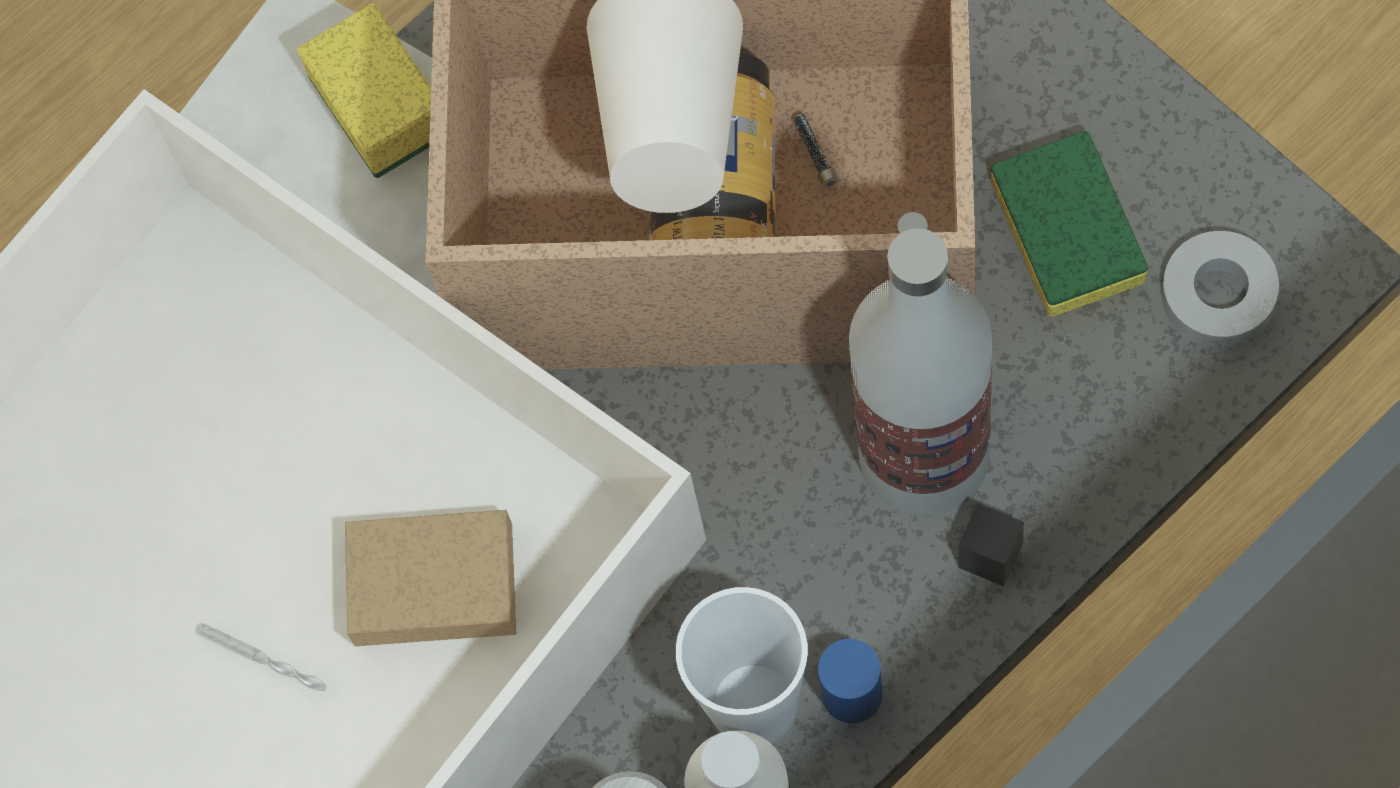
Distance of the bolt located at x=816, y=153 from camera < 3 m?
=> Yes
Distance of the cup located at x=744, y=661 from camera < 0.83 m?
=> No
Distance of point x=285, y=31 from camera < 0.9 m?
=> No
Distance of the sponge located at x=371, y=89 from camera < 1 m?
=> No
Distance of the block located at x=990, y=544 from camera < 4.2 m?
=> Yes
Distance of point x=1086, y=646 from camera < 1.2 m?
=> No
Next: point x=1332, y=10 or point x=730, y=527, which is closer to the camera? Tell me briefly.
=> Out of point x=1332, y=10 and point x=730, y=527, closest to the camera is point x=730, y=527.
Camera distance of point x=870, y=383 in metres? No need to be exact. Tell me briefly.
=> The z-distance from the camera to point x=870, y=383 is 1.8 m.
